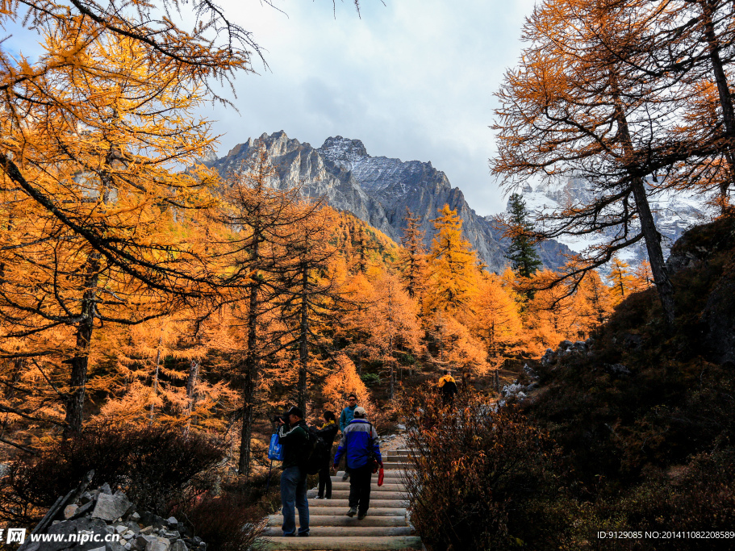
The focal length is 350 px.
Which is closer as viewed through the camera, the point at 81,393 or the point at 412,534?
the point at 412,534

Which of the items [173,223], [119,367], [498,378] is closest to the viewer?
[173,223]

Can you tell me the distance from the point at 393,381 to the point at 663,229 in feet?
54.3

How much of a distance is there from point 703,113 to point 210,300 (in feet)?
30.2

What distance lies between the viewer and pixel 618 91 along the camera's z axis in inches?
226

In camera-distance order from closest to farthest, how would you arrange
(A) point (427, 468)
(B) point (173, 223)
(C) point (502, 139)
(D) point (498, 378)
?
1. (A) point (427, 468)
2. (B) point (173, 223)
3. (C) point (502, 139)
4. (D) point (498, 378)

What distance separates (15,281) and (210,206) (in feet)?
15.0

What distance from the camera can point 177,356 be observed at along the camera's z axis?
15433 mm

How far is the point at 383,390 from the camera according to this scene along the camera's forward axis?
26130 millimetres

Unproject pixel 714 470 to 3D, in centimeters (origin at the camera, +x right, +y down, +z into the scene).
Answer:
(447, 252, 461)

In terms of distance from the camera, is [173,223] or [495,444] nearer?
[495,444]

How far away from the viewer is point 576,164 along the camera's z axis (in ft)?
24.7

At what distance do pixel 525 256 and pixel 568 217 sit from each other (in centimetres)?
3255

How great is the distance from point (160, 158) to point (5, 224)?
3.25 m

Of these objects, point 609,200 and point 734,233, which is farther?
point 609,200

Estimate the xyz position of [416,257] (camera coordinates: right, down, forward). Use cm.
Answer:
(454, -164, 3276)

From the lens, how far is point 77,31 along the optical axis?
9.05ft

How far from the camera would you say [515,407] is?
28.2 feet

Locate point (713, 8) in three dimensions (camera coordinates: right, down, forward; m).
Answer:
(4.63, -3.57, 4.79)

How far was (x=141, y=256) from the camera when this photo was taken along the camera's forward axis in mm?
3404

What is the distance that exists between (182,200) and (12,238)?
2577 mm

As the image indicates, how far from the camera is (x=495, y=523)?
4258mm

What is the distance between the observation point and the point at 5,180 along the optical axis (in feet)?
12.0
